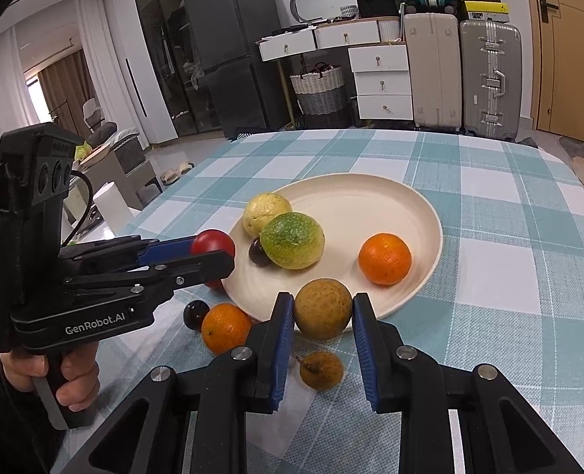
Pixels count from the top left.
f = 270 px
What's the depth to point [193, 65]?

It's 1.934m away.

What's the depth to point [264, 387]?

It's 0.071m away.

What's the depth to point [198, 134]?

It's 2.520m away.

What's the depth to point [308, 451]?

It's 0.125m away.

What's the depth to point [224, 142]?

It's 2.225m away.

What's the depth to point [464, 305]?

It's 0.168m away.

